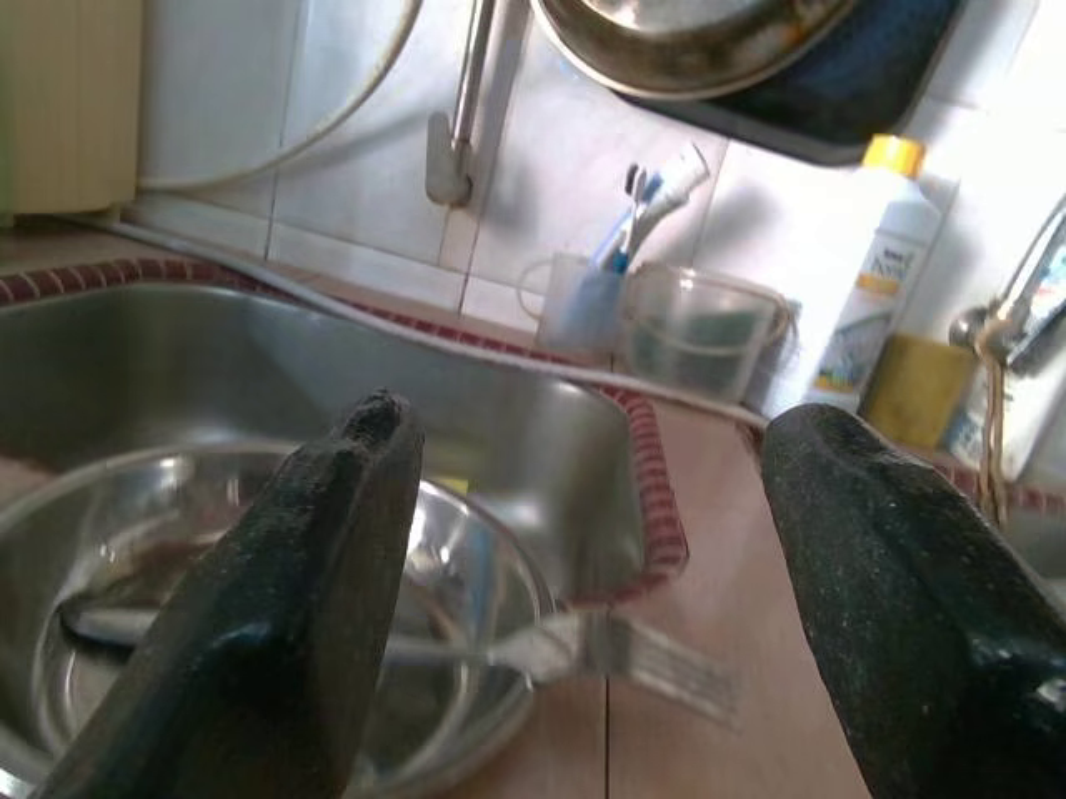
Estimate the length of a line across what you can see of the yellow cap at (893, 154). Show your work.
True span ≈ 3.8 cm
Edges: (868, 148), (921, 161)
Apparent span = √((921 − 868)² + (161 − 148)²) = 55 px
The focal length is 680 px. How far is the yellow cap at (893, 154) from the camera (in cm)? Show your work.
Depth = focal length × true span / apparent span = 680 × 3.8 / 55 = 47.0 cm
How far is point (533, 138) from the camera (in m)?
0.581
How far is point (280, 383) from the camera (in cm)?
56.2
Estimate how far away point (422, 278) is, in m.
0.623
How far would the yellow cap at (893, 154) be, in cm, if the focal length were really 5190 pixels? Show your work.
Depth = focal length × true span / apparent span = 5190 × 3.8 / 55 = 358.6 cm
